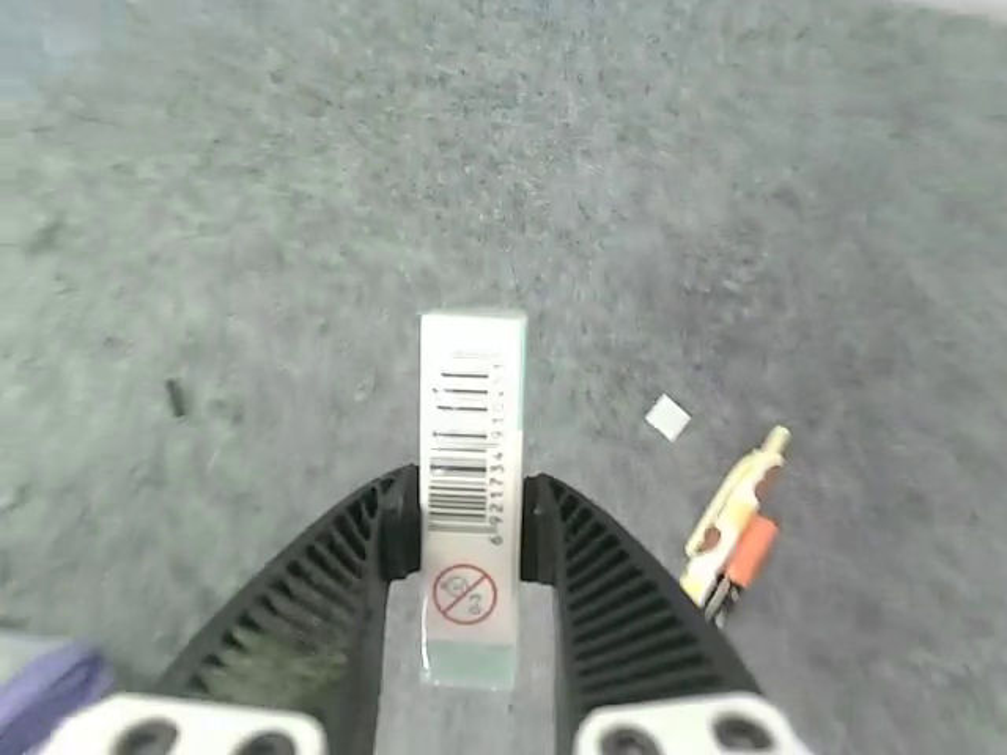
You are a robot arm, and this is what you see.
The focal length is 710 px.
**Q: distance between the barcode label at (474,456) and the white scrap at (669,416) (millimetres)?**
158 millimetres

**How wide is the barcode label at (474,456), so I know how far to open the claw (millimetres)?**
12 millimetres

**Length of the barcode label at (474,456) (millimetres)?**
32 millimetres

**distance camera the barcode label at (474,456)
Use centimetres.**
12.2 centimetres

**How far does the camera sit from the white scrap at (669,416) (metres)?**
0.265 metres

